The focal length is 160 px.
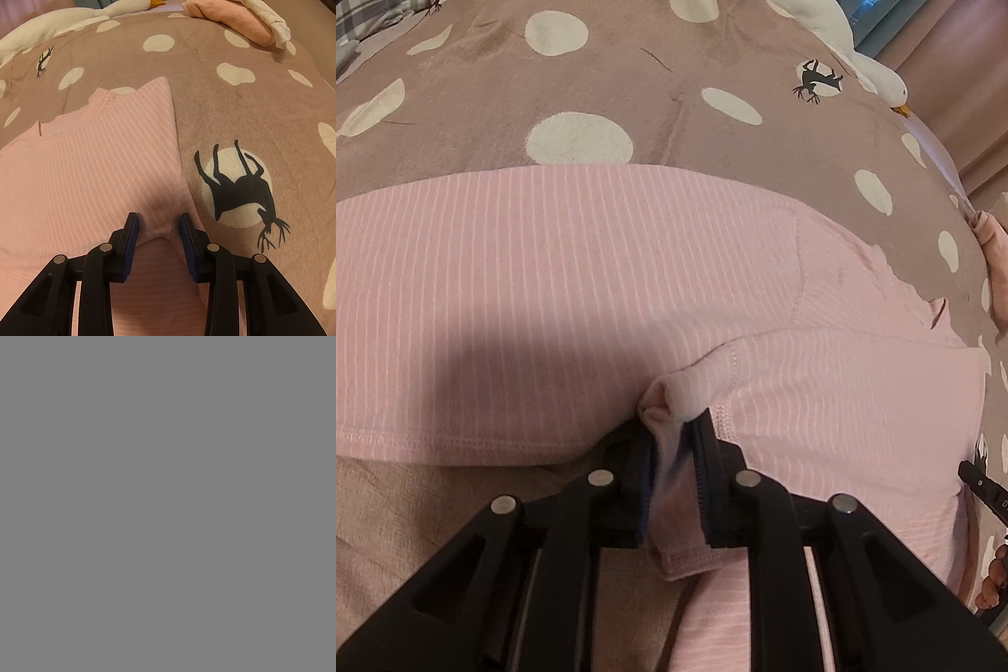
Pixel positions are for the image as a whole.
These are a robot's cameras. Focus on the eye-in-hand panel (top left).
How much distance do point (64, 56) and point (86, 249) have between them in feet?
1.431

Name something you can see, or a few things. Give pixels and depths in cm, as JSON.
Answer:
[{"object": "neckline", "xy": [107, 99], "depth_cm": 18.9}]

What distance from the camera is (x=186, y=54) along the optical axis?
243 mm

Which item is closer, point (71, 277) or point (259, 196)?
point (71, 277)

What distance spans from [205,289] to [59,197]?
15.0 cm

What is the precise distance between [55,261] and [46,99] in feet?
1.091

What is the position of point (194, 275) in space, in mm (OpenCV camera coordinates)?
(14, 51, 63)

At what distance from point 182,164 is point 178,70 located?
0.170 meters

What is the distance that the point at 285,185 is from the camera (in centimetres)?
12.1

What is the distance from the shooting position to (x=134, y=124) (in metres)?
0.148

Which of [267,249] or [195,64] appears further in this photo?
[195,64]

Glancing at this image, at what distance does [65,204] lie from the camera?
123 mm

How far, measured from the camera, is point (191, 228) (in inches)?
3.58

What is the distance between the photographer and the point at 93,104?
18.6 centimetres

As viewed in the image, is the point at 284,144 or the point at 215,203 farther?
the point at 284,144

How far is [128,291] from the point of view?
8.8 centimetres

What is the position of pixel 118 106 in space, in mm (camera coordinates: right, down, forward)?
(-55, -71, 168)

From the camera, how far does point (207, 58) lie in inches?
9.21
